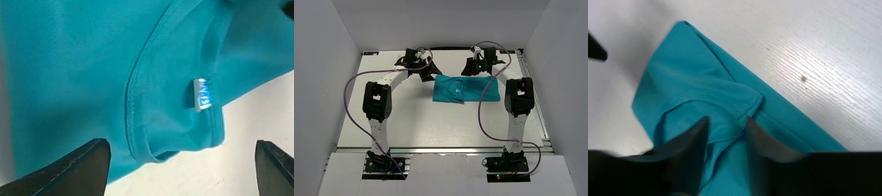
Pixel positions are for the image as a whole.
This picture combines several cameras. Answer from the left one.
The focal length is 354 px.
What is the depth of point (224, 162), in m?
0.447
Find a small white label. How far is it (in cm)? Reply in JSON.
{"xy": [200, 95], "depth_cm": 29.2}
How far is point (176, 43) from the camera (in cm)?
25.4
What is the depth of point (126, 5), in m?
0.204
